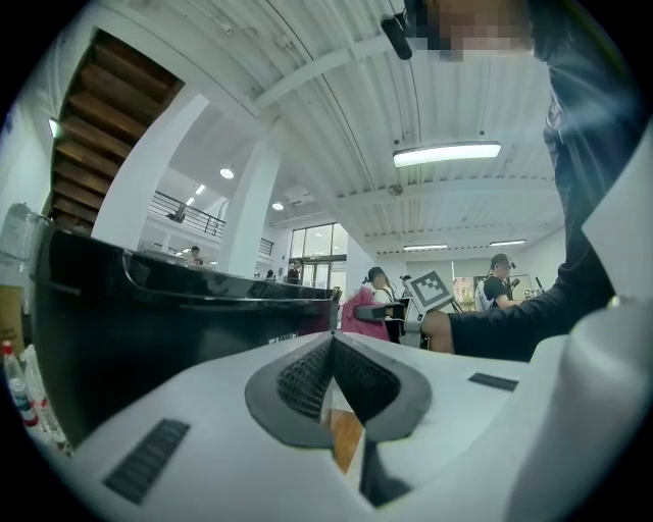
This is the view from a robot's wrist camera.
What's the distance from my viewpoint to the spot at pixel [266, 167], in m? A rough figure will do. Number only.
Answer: 1.20
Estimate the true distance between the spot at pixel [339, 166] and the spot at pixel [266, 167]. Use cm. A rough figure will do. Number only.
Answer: 114
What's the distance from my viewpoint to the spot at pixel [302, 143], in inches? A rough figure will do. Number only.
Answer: 63
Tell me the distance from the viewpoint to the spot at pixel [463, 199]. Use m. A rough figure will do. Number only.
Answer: 2.12
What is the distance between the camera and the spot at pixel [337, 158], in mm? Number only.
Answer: 1838
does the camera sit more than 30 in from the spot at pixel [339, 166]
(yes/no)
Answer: Yes.
